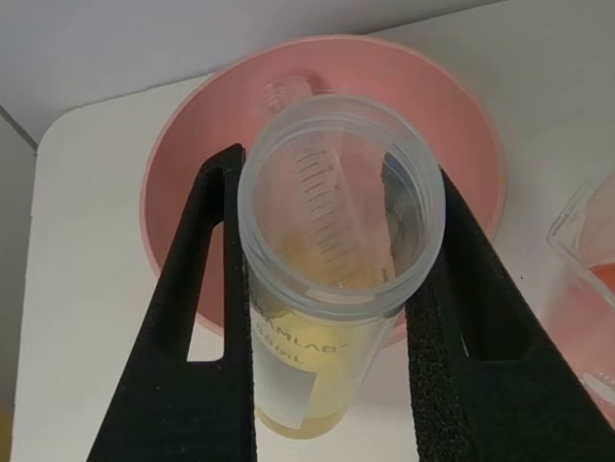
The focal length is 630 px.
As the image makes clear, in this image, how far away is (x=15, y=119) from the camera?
1.300 feet

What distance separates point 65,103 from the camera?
390 mm

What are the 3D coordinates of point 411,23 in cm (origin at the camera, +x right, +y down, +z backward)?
(6.3, -12.7, -38.3)

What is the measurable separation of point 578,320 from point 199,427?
0.252m

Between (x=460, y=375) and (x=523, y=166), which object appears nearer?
(x=460, y=375)

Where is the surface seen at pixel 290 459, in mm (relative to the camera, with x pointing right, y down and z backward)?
(-8, 103, -292)

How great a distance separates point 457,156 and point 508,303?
0.645ft

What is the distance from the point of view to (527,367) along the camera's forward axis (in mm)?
79

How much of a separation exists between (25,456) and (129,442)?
280mm

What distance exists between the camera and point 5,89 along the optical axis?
36.9 centimetres

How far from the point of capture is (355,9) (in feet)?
1.196

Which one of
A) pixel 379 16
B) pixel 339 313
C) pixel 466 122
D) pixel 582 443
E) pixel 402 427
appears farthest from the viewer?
pixel 379 16

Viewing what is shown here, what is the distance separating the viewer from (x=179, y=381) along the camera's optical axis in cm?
7.7

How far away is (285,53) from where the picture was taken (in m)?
0.293

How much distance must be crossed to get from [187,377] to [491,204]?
18.7cm

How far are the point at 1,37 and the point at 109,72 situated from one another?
6.5 centimetres

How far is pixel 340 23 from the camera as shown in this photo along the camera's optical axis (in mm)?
372

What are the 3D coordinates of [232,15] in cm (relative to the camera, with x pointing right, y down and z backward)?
(-4.3, -12.3, -35.2)

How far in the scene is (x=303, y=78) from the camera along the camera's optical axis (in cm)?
29.9

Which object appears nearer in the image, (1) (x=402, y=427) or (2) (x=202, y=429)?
(2) (x=202, y=429)

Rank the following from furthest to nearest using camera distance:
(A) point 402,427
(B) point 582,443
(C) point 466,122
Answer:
(A) point 402,427, (C) point 466,122, (B) point 582,443

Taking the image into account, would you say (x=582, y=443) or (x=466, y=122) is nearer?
(x=582, y=443)

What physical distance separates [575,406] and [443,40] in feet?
1.073
